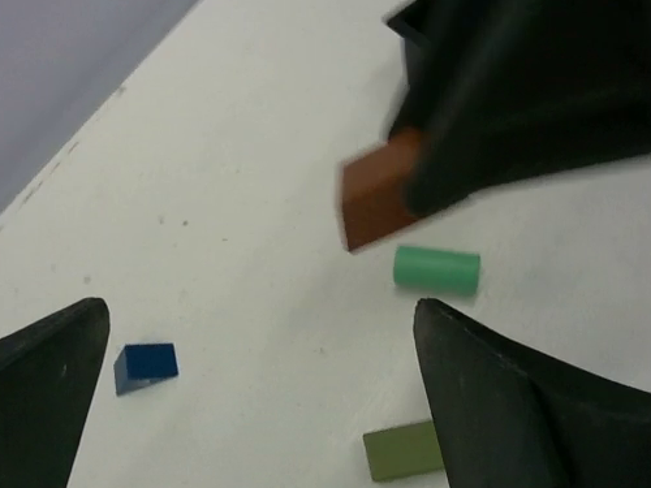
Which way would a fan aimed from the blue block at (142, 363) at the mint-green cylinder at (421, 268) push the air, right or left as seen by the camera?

right

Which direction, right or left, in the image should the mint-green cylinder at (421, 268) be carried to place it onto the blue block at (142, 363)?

left

